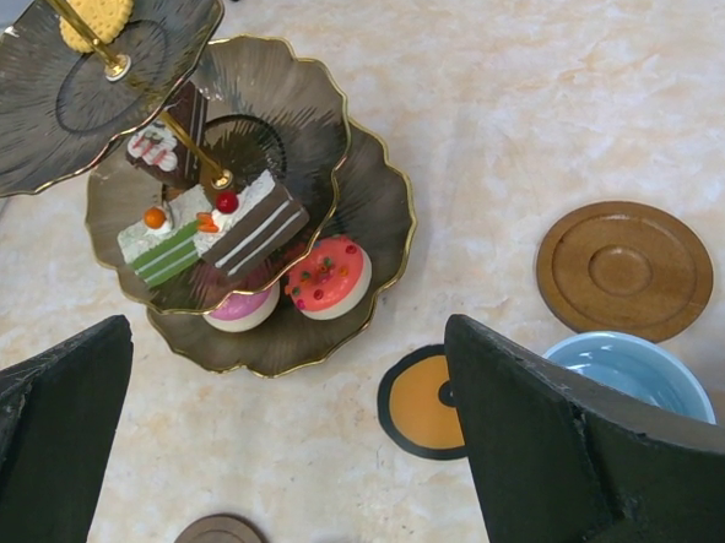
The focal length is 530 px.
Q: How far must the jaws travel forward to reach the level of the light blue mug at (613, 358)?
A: 73 millimetres
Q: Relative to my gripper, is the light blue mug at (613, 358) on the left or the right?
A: right
